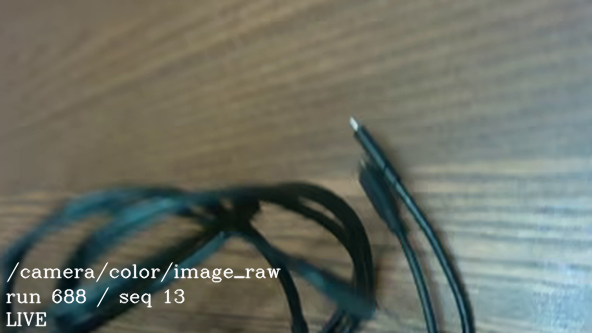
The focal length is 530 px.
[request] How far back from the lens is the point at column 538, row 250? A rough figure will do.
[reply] 209 mm
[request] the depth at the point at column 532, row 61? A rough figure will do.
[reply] 230 mm
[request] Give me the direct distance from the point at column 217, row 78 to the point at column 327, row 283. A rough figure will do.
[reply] 144 mm
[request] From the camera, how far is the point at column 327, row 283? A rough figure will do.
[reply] 253 mm
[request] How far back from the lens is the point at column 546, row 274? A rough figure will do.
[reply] 205 mm
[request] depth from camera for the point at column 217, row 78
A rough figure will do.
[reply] 324 mm
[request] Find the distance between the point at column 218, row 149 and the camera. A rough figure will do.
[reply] 311 mm
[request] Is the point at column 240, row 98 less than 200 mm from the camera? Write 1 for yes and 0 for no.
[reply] 0
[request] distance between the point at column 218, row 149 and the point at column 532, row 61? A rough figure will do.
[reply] 171 mm
